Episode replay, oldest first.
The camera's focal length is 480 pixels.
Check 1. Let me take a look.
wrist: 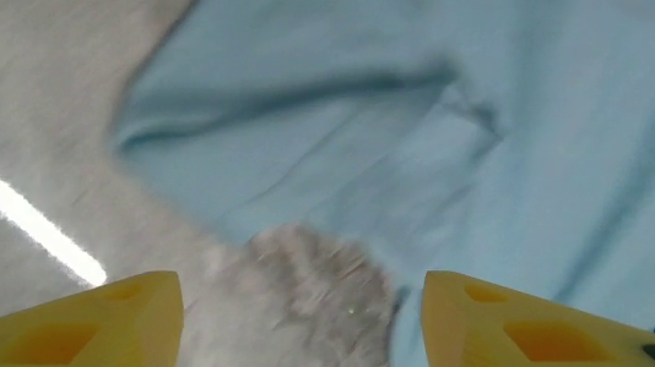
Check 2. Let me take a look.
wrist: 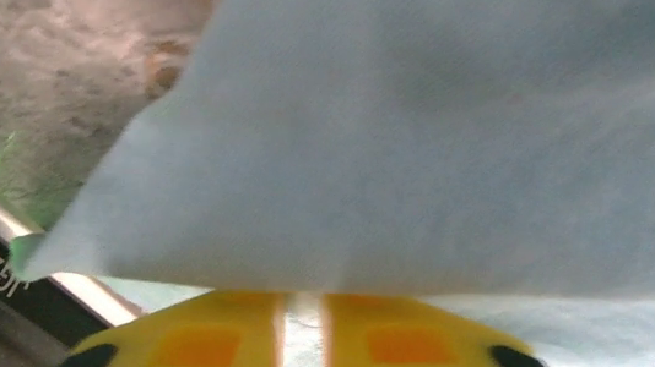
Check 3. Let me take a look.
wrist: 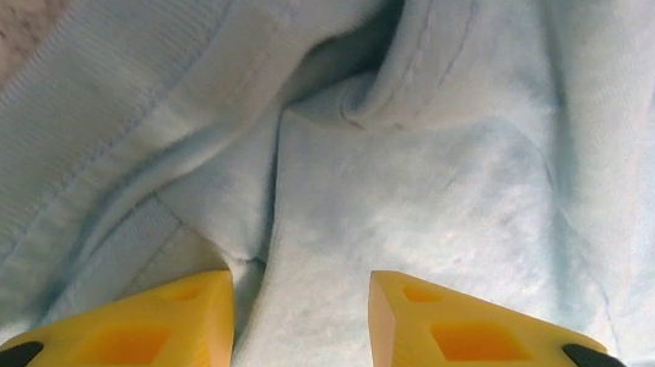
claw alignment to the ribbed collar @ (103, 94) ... Left: 0.031 m, up: 0.042 m
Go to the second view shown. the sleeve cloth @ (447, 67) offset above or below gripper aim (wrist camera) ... Up: 0.053 m
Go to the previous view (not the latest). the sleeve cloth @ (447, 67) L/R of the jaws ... Right
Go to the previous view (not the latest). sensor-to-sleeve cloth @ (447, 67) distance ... 0.057 m
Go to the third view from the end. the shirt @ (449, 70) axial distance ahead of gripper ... 0.133 m
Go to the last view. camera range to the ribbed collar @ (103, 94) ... 0.076 m
